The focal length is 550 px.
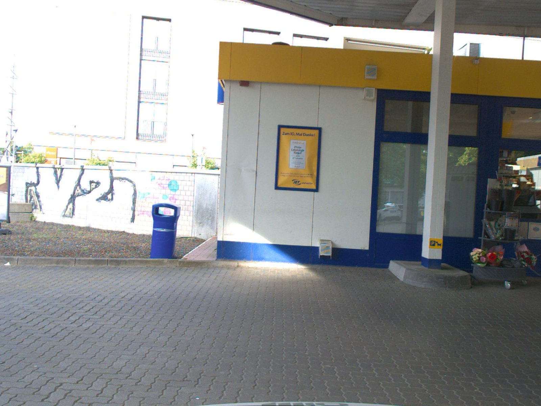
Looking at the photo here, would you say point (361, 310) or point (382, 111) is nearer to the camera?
point (361, 310)

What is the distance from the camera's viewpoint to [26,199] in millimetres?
18802

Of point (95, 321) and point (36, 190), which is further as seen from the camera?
point (36, 190)

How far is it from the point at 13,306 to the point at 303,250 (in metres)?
4.57

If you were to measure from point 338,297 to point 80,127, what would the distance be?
34.9m

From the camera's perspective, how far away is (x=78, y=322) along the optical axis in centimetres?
593

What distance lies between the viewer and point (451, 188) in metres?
9.29

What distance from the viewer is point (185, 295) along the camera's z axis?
7.13m

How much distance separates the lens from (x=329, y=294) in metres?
7.28

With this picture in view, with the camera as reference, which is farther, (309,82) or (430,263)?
(309,82)

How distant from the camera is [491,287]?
26.3 feet

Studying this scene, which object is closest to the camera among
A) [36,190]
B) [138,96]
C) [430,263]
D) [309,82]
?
[430,263]

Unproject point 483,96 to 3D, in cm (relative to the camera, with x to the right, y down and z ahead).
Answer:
(361, -172, 920)

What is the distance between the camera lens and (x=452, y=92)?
839 cm

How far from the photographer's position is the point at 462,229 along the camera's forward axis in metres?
9.33

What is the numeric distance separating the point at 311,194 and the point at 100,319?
14.3 feet

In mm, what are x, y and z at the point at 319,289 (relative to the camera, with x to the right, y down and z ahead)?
(677, 1130, 7539)

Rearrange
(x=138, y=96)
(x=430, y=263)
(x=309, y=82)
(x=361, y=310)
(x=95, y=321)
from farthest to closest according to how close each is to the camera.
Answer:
(x=138, y=96), (x=309, y=82), (x=430, y=263), (x=361, y=310), (x=95, y=321)

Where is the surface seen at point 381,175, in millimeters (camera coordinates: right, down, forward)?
(1910, -451, 9328)

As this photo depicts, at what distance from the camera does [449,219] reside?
931 cm

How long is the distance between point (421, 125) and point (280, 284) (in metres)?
3.77

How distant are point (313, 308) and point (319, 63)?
426 cm

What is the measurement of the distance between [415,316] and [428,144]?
3.79 metres
